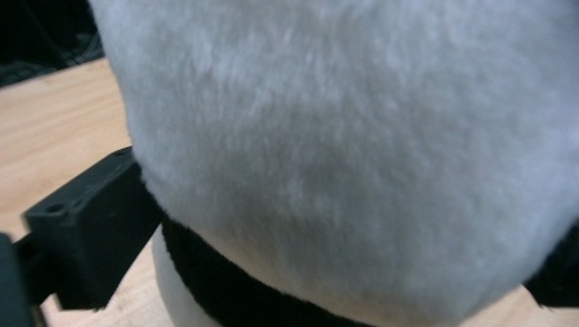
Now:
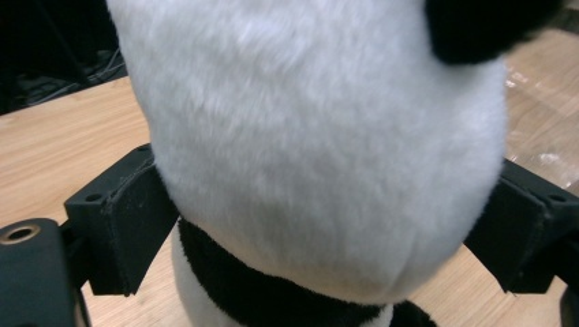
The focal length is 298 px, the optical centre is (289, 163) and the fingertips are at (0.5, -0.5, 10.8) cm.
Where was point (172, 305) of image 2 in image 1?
[155, 310]
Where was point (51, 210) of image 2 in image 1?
[17, 206]
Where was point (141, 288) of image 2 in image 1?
[117, 294]
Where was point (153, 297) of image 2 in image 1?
[133, 302]
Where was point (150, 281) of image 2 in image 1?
[130, 283]
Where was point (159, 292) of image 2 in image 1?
[139, 295]
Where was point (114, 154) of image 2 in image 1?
[89, 144]
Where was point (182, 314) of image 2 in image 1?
[166, 320]
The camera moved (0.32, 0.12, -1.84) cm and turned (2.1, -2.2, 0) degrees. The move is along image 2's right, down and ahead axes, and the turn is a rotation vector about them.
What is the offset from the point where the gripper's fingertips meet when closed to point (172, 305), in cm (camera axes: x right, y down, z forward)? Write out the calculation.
Same point in image 1: (155, 310)
Lens distortion: small
With the camera's turn undone = (155, 310) rotated by (-2.1, 2.2, 0) degrees = (166, 321)
Disparity in y = 321 - 305 = 16 px
Pixels from centre = 321 - 163 = 158 px
Depth = (focal length * move down - pixels from centre * move ahead) / disparity = (298 * 0.12 - 158 * (-1.84)) / 16 = (35.76 - (-290.72)) / 16 = 326.48 / 16 = 20.4 cm
Right of the camera ≈ -8.1 cm
Down from the camera ≈ 9.9 cm
From the fingertips = (right, down, depth) - fingertips = (-8.1, 9.9, 20.4) - (0.5, -0.5, 10.8) = (-8.6, 10.4, 9.6) cm
Is that point where the fingertips would close? no
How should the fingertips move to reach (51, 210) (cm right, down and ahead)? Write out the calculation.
Same point in image 1: (17, 206)
Lens distortion: small
With the camera's turn undone = (17, 206) rotated by (-2.1, 2.2, 0) degrees = (36, 216)
Disparity in x = 36 - 51 = -15 px
Pixels from centre = 36 - 289 = -253 px
Depth = (focal length * move right - pixels from centre * move ahead) / disparity = (298 * 0.32 - (-253) * (-1.84)) / (-15) = (95.36 - 465.52) / (-15) = -370.16 / (-15) = 24.7 cm
Right of the camera ≈ -20.1 cm
Down from the camera ≈ 3.9 cm
From the fingertips = (right, down, depth) - fingertips = (-20.1, 3.9, 24.7) - (0.5, -0.5, 10.8) = (-20.6, 4.4, 13.9) cm
Is that point where the fingertips would close? no
